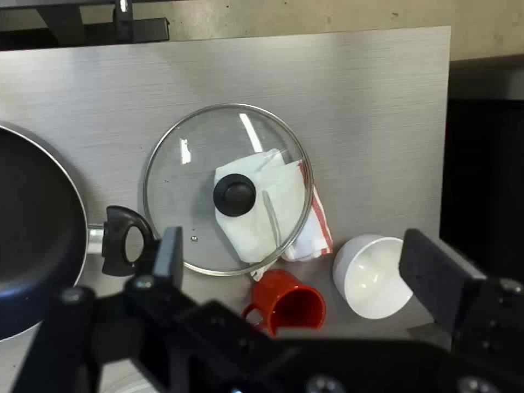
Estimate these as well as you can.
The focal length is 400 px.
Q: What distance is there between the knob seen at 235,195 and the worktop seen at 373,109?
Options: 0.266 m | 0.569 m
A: 0.266 m
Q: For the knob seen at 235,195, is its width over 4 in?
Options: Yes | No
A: No
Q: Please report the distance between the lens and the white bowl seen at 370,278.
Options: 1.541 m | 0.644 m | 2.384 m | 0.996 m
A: 0.644 m
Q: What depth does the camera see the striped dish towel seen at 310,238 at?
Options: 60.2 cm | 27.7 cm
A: 60.2 cm
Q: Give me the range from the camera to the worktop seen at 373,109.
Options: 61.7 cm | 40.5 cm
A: 61.7 cm
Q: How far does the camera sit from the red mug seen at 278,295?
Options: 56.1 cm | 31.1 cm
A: 56.1 cm
